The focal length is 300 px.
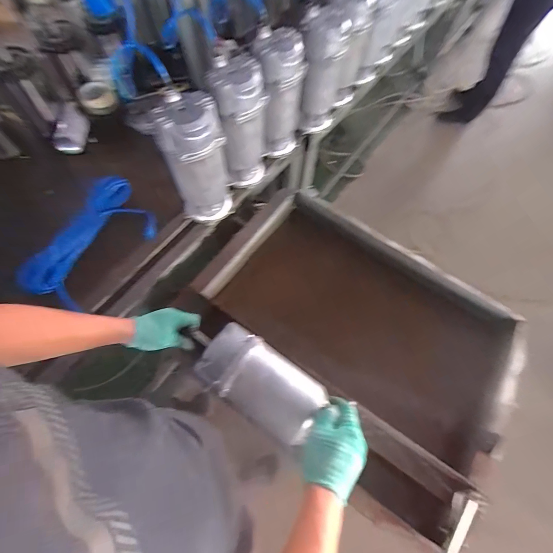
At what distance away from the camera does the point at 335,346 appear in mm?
1305

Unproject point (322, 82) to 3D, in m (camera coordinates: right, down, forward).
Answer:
(0.129, -0.541, 0.837)

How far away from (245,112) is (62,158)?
2.359 feet

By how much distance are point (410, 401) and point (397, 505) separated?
57.9cm

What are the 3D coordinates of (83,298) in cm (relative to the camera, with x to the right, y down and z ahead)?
(-52.0, 6.0, 80.8)

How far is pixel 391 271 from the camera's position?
1116mm

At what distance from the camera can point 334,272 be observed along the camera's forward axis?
3.788ft

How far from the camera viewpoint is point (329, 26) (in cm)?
78.1

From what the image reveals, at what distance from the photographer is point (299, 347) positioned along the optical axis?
51.96 inches

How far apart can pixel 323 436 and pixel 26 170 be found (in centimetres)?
114.8

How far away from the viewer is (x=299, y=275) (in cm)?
115.8

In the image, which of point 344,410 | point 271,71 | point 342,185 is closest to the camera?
point 344,410

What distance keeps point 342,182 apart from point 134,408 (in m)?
2.036

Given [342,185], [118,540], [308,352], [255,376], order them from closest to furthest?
[118,540] < [255,376] < [308,352] < [342,185]

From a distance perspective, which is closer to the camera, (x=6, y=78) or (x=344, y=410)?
(x=344, y=410)

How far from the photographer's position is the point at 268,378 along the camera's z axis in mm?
551

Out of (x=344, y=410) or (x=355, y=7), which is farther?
(x=355, y=7)

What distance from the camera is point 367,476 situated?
2.484 ft

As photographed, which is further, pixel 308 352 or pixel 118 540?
pixel 308 352

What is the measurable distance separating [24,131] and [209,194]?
0.705 m

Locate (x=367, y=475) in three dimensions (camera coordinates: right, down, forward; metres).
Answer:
(0.230, 0.503, 0.758)

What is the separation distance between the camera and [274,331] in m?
1.289

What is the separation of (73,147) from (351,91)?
3.171 ft
